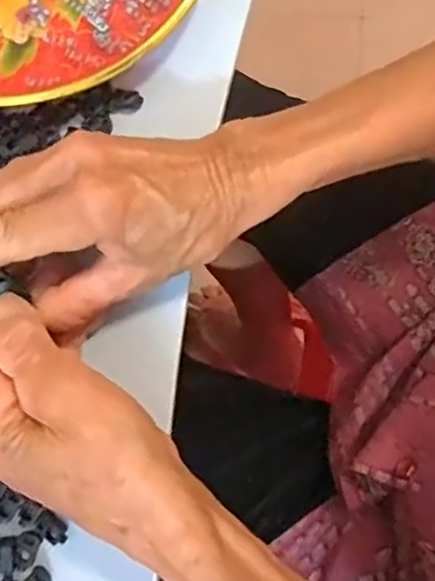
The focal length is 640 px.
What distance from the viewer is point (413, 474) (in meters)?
0.371

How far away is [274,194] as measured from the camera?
0.946 ft

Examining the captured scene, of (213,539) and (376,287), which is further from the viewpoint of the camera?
(376,287)

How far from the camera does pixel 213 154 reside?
0.936 feet

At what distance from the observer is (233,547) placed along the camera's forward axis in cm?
27.2

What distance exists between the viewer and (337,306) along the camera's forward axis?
1.573 ft

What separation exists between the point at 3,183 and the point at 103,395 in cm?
9.9

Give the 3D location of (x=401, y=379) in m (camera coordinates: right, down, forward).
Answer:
(0.118, 0.055, 0.422)

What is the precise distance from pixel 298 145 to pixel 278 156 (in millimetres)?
11

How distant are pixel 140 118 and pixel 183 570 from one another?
0.697 ft

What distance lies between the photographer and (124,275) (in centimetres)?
28.0

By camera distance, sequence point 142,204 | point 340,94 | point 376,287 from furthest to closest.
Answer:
point 376,287 > point 340,94 > point 142,204

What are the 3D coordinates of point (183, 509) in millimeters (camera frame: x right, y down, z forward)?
(-13, 82, 255)

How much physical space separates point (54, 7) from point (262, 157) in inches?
5.86

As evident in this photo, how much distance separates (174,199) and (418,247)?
0.231m

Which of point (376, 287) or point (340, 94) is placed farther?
point (376, 287)

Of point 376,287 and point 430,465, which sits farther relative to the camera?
point 376,287

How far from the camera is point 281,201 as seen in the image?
29.0 centimetres

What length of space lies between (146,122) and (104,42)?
0.047 meters

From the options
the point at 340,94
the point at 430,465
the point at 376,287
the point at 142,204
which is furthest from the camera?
the point at 376,287

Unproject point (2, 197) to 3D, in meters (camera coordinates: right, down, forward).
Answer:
(-0.091, -0.040, 0.266)

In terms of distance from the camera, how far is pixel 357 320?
46.7cm

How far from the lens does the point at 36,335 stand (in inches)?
10.48
